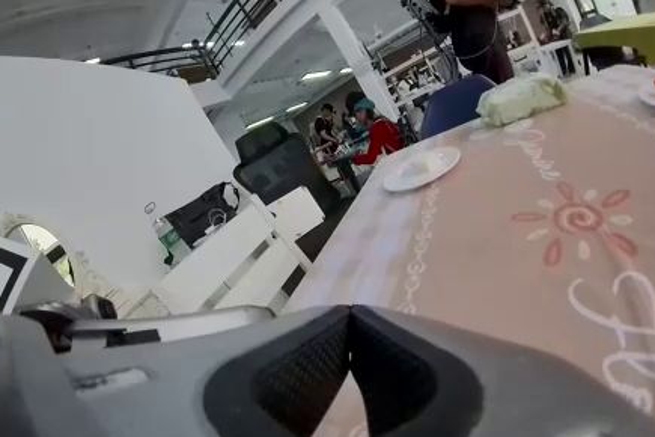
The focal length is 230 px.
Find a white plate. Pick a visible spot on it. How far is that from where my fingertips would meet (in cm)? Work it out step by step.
Where the fingertips would meet: at (337, 296), depth: about 10.7 cm
White plate: at (422, 168), depth: about 40.5 cm
Ahead = object depth - fingertip depth = 40.5 - 10.7 = 29.8 cm
Right of the fingertips: about 13.6 cm
Down from the fingertips: about -9.3 cm
Distance = sqrt(ahead^2 + right^2 + down^2) = sqrt(29.8^2 + 13.6^2 + (-9.3)^2) = 34.1 cm
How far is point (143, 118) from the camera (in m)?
1.277
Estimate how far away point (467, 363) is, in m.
0.053
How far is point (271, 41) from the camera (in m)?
2.783
